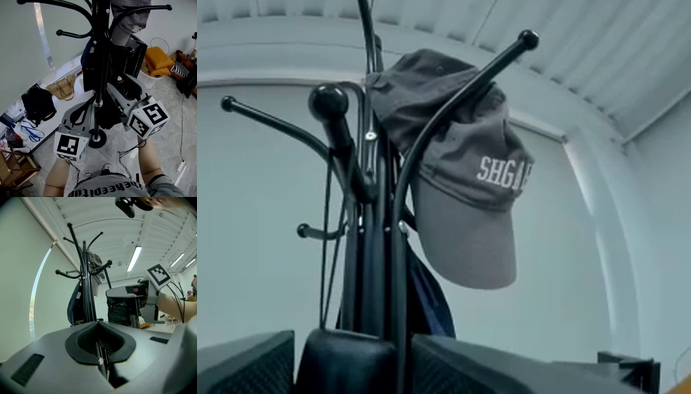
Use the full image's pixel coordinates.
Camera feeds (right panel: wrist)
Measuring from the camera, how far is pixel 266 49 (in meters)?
0.974

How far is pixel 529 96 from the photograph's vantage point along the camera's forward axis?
1810 millimetres

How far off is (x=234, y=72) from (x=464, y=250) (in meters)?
1.652

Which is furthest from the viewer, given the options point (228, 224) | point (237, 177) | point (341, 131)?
point (237, 177)

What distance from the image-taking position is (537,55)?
1.697 metres

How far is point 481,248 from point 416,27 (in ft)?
5.360

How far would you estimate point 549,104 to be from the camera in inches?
75.58

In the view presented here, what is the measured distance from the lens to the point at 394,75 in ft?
0.827

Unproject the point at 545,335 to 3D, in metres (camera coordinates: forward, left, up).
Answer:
(1.118, -0.597, -0.709)

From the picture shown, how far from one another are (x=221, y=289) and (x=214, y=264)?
4.40 inches

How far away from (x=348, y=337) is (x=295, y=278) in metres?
0.817

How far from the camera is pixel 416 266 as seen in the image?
0.204 m

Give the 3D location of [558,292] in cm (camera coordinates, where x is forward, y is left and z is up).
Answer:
(129.3, -70.8, -53.2)

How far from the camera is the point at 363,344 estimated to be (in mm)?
74

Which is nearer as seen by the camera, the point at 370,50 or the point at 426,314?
the point at 426,314

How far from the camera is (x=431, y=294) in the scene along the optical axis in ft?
0.683

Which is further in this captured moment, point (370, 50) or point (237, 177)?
point (237, 177)
